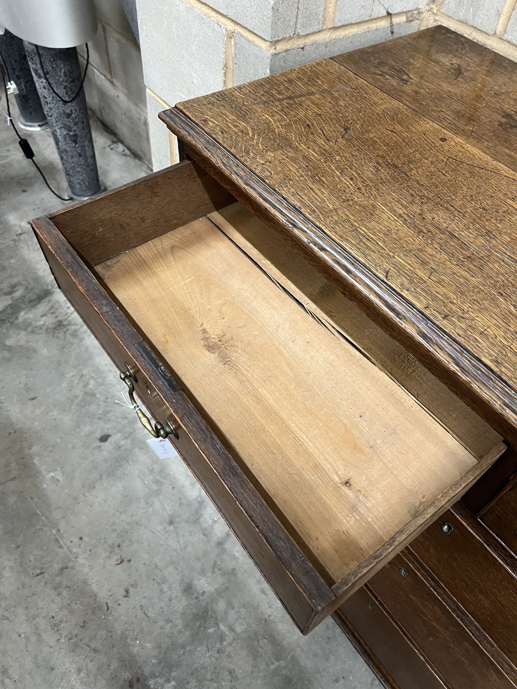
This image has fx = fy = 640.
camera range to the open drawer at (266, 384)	657 millimeters
